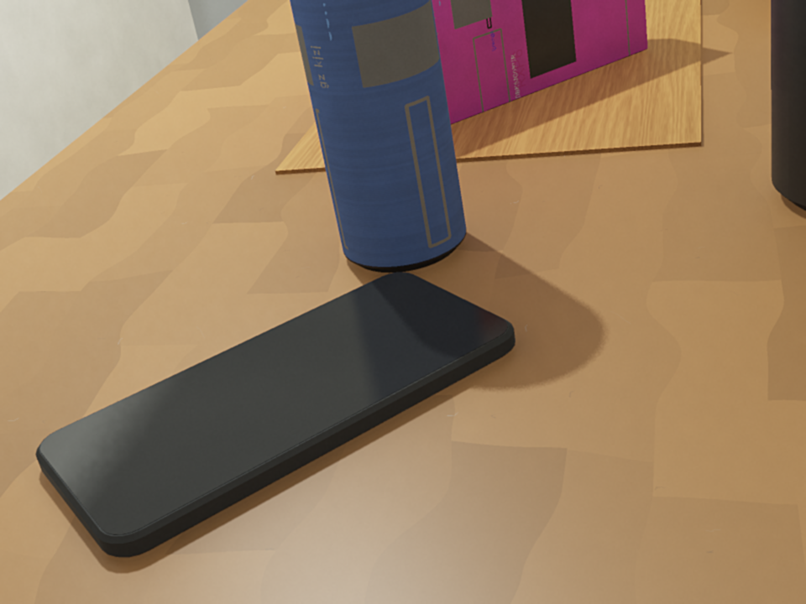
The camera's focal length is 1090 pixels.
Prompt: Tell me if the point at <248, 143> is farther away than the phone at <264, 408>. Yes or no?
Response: Yes

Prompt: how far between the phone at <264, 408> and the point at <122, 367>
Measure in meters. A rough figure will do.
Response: 0.08

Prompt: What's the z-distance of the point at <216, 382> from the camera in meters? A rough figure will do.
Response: 0.38

